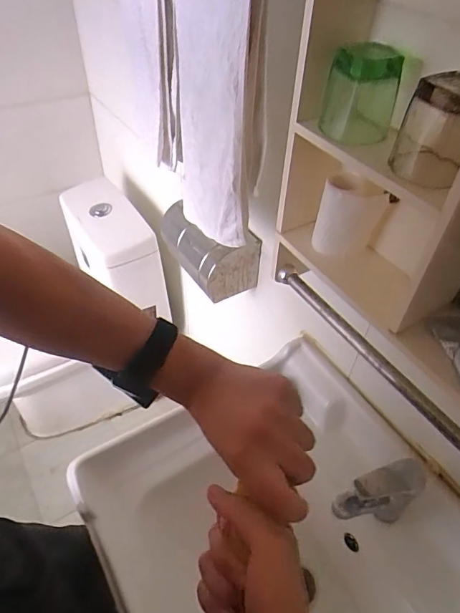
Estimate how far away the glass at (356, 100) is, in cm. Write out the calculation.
Edge pixels: (373, 42), (347, 146)
True span ≈ 11.2 cm
Apparent span = √((373 − 347)² + (146 − 42)²) = 107 px
Focal length ≈ 440 px
Distance = focal length × true span ÷ apparent span = 440 × 11.2 ÷ 107 = 46.1 cm
